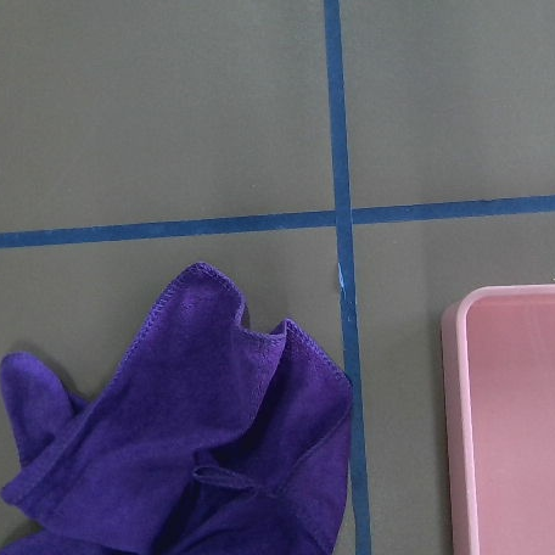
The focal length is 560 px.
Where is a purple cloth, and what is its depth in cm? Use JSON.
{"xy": [181, 447], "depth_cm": 33.2}
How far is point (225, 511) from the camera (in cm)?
34.0
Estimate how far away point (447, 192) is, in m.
0.353
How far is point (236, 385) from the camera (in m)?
0.342
